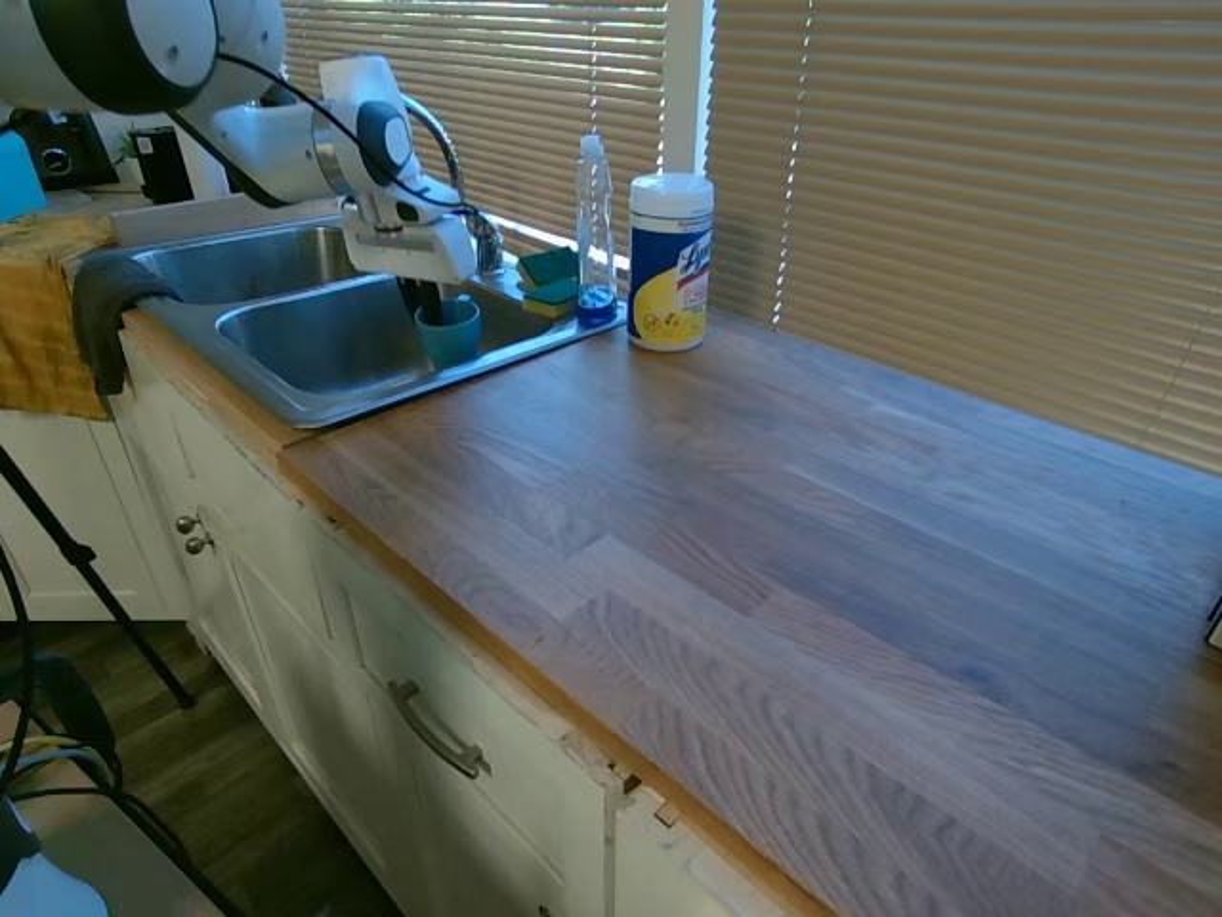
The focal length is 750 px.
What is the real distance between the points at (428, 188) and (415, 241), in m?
0.07
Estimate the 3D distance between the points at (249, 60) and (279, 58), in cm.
3.1
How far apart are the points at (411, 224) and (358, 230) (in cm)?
12.4
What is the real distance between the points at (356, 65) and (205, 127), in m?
0.20
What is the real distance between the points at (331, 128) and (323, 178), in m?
0.05
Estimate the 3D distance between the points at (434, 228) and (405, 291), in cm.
13.8
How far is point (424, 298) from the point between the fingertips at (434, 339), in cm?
7.0
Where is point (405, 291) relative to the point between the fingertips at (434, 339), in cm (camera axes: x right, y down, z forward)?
-2.8, -5.6, -4.1
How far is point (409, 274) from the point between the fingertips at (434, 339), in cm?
10.4
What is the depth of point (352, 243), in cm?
98.2
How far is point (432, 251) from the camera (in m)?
0.91
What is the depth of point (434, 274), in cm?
92.5
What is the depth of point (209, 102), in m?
0.60
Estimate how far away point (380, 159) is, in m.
0.77
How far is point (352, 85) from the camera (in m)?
0.79
